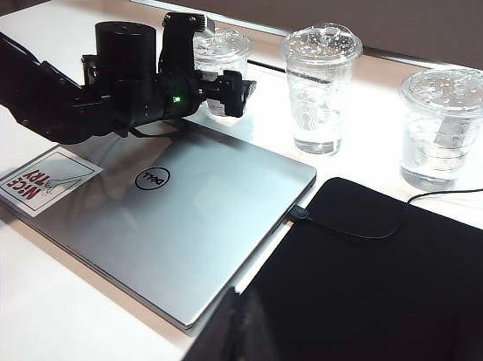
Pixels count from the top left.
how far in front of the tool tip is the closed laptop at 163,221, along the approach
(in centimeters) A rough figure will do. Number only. 25
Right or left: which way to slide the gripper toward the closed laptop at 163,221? left
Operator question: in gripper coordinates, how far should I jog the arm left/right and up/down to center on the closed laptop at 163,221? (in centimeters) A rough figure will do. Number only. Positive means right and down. -12, 20
